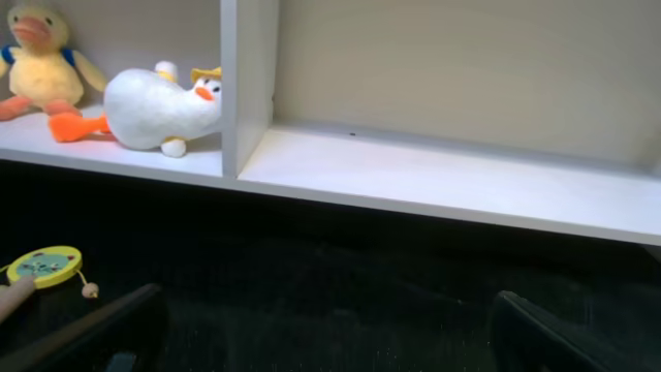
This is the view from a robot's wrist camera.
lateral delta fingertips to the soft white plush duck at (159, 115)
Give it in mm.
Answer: 158 mm left
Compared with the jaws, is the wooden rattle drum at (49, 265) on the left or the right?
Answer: left
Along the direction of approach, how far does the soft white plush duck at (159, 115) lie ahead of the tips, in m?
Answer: approximately 0.229 m
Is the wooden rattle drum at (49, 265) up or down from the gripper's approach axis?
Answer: down
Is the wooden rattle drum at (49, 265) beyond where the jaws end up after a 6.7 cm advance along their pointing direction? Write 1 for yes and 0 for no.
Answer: 1
